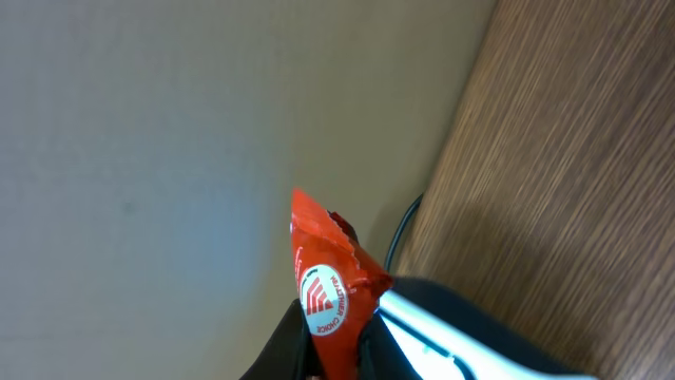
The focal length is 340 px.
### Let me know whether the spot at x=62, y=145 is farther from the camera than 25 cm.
No.

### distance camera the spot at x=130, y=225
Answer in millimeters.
179 mm.

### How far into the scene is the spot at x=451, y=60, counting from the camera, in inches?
9.4 in.

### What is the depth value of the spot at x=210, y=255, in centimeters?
20.6 cm.

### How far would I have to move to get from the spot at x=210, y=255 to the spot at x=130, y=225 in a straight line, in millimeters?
48 mm.

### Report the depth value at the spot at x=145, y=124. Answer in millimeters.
166 mm.

